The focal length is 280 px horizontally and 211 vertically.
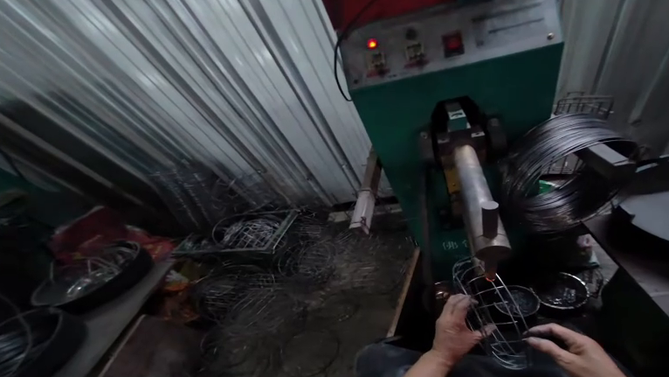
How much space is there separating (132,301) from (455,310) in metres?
1.434

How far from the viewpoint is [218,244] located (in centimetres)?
147.4

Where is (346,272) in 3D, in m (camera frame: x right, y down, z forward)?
(0.053, 0.542, 1.302)

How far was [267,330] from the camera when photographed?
1.135 metres

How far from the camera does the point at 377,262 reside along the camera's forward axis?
1284 mm

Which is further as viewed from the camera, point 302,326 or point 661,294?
point 302,326

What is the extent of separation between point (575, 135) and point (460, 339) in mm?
493

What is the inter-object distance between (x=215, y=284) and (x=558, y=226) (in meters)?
1.443

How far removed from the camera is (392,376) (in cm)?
41.5

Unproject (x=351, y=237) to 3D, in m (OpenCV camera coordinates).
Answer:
(0.087, 0.335, 1.436)

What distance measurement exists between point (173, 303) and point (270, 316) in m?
0.611

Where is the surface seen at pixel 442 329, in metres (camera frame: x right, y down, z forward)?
(0.166, 0.293, 0.363)

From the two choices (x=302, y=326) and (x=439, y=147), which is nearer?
(x=439, y=147)

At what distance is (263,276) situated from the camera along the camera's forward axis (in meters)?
1.353

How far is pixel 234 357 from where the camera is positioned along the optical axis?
44.33 inches

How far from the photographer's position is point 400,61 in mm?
529

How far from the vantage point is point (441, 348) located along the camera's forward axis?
34.2 cm

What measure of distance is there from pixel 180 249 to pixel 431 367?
1576mm

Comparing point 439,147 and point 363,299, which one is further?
point 363,299

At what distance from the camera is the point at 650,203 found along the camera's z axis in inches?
19.27

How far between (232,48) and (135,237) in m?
1.404
